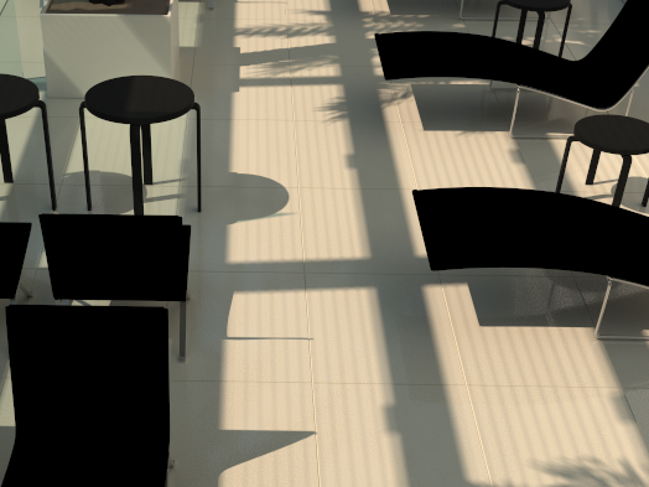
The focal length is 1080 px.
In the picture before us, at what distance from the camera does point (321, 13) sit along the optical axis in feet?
35.8

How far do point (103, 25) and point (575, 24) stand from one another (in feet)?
15.0

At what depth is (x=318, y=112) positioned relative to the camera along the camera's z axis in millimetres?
8883

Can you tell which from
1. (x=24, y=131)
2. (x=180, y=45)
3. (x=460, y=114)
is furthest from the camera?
(x=180, y=45)

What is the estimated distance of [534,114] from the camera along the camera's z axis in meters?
9.02

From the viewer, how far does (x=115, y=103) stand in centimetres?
686

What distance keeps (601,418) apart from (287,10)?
6.36m

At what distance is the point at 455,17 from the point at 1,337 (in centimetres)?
632

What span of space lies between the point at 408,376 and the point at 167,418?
1.55m

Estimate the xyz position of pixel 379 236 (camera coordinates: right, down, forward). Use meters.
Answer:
(0.35, -0.04, 7.19)

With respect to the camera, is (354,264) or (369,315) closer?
(369,315)

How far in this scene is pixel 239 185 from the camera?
7.73m

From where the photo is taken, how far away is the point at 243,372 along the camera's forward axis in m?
5.80

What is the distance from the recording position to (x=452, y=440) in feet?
17.7

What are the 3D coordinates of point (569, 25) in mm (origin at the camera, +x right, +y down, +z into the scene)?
(2219, -1927, 10851)

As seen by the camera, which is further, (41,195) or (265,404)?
(41,195)

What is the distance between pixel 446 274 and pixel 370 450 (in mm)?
1798

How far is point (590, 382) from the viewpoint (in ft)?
19.4

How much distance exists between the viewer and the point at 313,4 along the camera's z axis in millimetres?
11107

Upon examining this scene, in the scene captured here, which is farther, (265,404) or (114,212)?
(114,212)

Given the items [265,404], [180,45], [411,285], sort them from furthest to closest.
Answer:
[180,45] → [411,285] → [265,404]

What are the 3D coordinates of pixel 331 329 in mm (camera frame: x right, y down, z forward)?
(41, 482, 6219)

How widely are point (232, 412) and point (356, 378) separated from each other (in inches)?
28.7
